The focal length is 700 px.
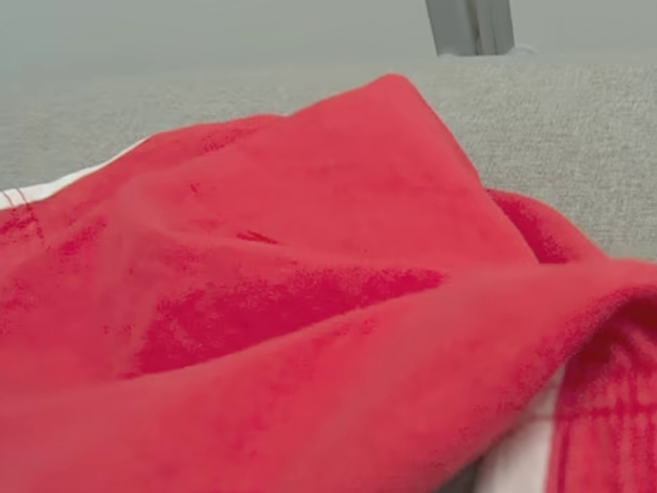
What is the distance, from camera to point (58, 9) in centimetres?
79.6

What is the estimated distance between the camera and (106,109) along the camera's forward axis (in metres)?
0.392

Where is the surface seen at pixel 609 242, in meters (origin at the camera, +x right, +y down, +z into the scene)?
(0.085, -0.002, 0.201)

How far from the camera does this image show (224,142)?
0.260 m

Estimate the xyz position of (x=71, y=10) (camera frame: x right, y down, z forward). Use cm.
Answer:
(-25.5, -23.9, 79.2)

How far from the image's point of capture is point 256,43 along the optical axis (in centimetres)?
73.3

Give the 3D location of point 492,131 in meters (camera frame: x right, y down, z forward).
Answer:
(0.064, -0.046, 0.271)

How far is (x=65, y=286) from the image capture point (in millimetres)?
218

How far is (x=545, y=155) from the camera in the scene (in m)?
0.247

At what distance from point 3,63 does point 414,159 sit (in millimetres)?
802

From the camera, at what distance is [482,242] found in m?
0.156

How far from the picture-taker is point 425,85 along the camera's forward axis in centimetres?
32.6

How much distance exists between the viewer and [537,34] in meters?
0.617
